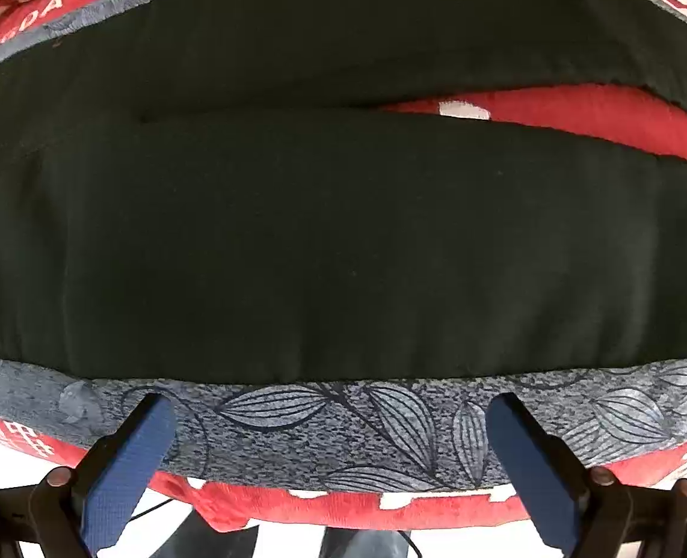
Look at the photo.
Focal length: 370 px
Give me the depth of the point at <488, 285>. (in cm) Reply in plain English. The depth is 13.4 centimeters.
What's the as-the-crow-flies distance from the point at <488, 285> to the point at <217, 228> in cm? Reply in plain English. It's about 10.8 centimeters.
The point at <128, 160>: less than 30 centimeters from camera? Write 1 for yes and 0 for no. 1
